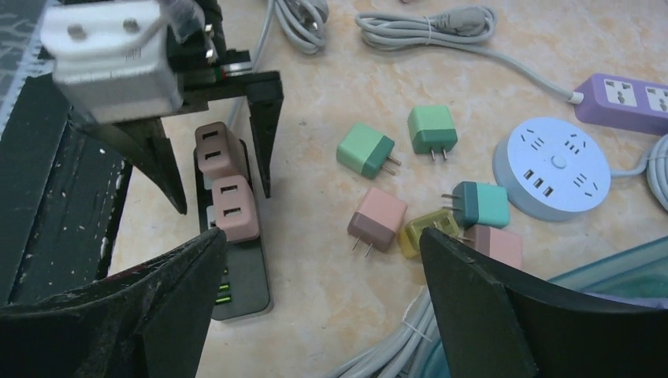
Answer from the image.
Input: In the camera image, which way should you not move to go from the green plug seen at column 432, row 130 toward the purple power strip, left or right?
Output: left
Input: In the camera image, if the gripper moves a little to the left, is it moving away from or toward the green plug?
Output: away from
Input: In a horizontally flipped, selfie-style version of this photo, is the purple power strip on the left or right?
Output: left
